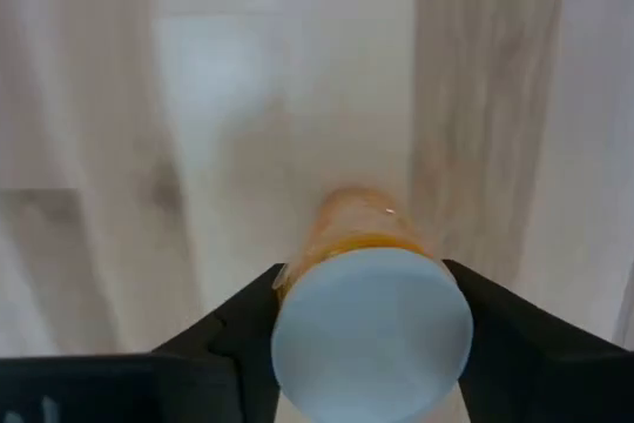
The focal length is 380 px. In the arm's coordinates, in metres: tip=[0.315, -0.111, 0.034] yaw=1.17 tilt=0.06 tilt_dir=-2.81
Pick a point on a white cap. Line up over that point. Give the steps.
White cap: pixel (296, 308)
Where the gripper would land: (359, 281)
Gap right in the image ≈ -0.014 m
Gap up in the image ≈ 0.012 m (as if seen from straight overhead; perspective puts the point's pixel below the landing spot)
Image right, in the arm's axes = (cos(yaw), sin(yaw)) = (cos(1.17), sin(1.17)) = (0.390, 0.921)
Image up, in the arm's axes = (-sin(yaw), cos(yaw)) = (-0.921, 0.390)
Move = gap right * image right + gap up * image up = -0.014 * (0.390, 0.921) + 0.012 * (-0.921, 0.390) = (-0.017, -0.008) m
New position = tip + move = (0.315, -0.111) + (-0.017, -0.008) = (0.298, -0.119) m
Length of the move = sqrt((-0.017)^2 + (-0.008)^2) = 0.019 m
Lined up already (within 0.02 m)? 0.019 < 0.02, so yes
